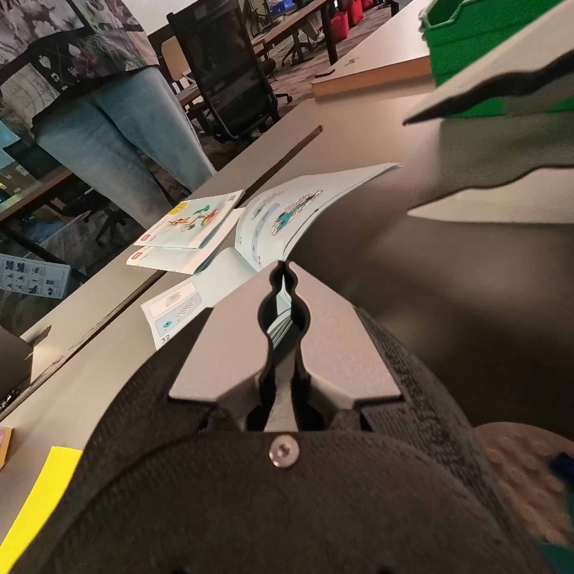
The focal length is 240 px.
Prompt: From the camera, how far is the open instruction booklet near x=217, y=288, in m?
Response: ~0.249 metres

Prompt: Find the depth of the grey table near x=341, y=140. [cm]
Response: ~35.8 centimetres

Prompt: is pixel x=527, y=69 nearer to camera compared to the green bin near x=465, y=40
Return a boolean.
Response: True

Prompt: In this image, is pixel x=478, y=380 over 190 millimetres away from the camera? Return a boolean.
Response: False

